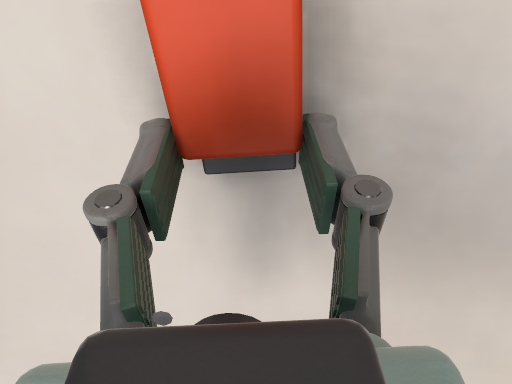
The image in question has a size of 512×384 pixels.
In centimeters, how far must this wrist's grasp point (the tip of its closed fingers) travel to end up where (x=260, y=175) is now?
6.5

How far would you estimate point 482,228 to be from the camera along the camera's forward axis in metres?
0.222

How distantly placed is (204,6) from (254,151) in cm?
5.2

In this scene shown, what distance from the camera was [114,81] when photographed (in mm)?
167

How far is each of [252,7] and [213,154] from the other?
0.177 feet

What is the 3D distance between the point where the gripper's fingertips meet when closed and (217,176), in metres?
0.067

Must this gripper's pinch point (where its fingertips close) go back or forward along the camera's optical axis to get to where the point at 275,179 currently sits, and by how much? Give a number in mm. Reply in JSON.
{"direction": "forward", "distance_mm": 65}

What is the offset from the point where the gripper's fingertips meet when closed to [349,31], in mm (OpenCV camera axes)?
(48, -58, 17)

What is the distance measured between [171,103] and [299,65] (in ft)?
0.153

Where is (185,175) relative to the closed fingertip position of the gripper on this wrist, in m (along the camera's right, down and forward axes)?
(-0.035, 0.003, 0.065)

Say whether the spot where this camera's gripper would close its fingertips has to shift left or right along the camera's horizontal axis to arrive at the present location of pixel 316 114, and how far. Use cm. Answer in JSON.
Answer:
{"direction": "right", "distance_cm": 3.0}

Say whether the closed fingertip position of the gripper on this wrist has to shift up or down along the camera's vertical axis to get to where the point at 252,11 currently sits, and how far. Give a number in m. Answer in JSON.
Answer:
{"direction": "up", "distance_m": 0.042}

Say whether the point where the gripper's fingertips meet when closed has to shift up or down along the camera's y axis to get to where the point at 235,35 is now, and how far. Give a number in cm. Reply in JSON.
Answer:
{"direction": "up", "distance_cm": 3.6}

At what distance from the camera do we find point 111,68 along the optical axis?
16.3 centimetres

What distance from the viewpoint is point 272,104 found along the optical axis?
12.2 cm

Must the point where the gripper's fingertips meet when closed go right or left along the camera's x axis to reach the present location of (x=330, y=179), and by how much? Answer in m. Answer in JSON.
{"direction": "right", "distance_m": 0.029}

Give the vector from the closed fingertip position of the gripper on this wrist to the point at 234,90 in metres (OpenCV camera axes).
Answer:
(-0.001, -0.022, -0.017)

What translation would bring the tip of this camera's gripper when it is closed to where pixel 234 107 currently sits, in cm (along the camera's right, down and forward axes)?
(-0.1, -1.7, -1.3)

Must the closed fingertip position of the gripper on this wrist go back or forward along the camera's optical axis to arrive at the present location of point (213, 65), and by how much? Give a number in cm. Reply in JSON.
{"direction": "back", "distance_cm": 2.2}

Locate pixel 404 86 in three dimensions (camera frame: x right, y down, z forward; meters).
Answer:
(0.072, -0.051, 0.167)
